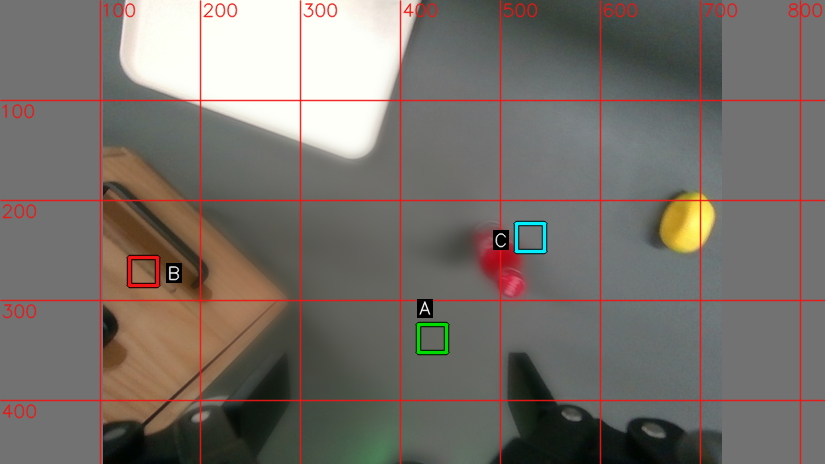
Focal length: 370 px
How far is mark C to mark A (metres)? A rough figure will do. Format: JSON {"value_m": 0.23}
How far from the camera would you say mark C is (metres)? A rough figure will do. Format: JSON {"value_m": 0.57}
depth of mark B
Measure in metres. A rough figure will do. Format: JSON {"value_m": 0.43}
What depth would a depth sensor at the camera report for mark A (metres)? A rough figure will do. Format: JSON {"value_m": 0.62}
